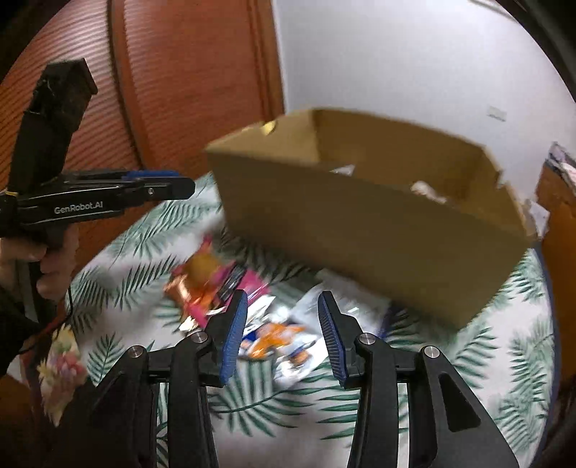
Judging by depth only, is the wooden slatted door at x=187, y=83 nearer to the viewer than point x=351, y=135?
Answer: no
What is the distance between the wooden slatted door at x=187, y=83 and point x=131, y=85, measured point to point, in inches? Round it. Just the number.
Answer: 9
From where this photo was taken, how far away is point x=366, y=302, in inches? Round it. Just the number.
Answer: 7
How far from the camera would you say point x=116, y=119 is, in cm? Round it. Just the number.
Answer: 51
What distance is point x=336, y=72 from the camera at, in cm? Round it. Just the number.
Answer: 149
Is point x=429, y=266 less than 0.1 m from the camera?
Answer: no
